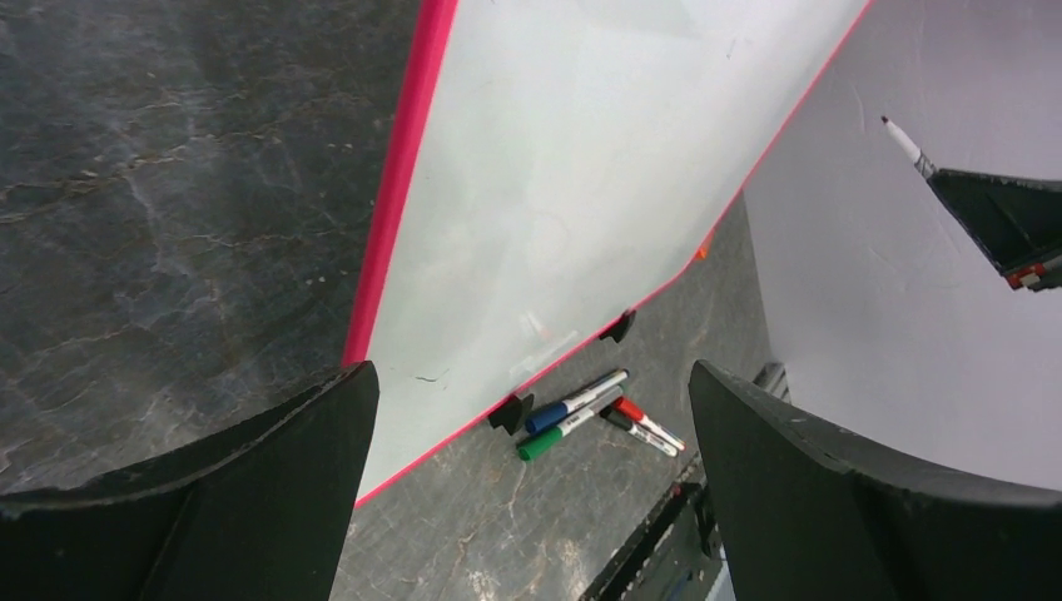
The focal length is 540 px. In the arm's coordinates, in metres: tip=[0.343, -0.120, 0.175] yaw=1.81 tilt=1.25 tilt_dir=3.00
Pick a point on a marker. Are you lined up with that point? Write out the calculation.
Marker: at (551, 413)
Going straight down, the gripper lands at: (274, 387)
Error right in the image: about 0.200 m
Error up in the image: about -0.013 m
Image right, in the arm's axes = (cos(yaw), sin(yaw)) = (cos(1.81), sin(1.81)) = (-0.237, 0.972)
Image up, in the arm's axes = (-sin(yaw), cos(yaw)) = (-0.972, -0.237)
Move = error right * image right + error up * image up = 0.200 * (-0.237, 0.972) + (-0.013) * (-0.972, -0.237) = (-0.035, 0.197) m
Target = tip + move = (0.343, -0.120) + (-0.035, 0.197) = (0.308, 0.077) m
Distance to move = sqrt((-0.035)^2 + 0.197^2) = 0.200 m
Lined up (within 0.02 m)? 0.200 >= 0.02, so no
